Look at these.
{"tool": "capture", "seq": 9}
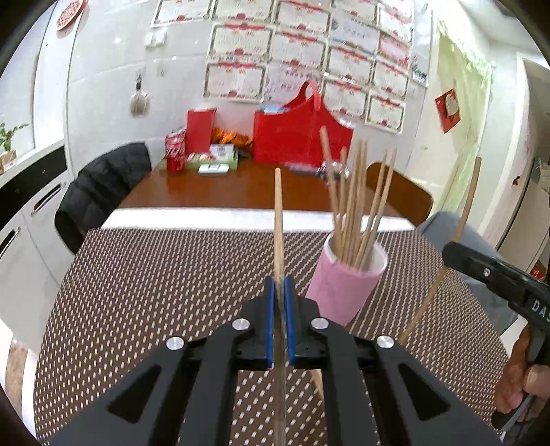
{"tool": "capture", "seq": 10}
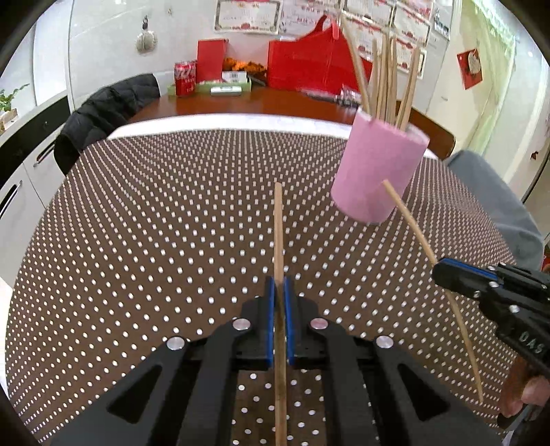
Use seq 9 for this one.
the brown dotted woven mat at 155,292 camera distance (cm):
26
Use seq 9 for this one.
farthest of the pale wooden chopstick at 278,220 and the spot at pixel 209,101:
spot at pixel 209,101
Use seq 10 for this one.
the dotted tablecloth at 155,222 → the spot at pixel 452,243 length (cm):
37
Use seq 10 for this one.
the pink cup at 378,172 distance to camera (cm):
18
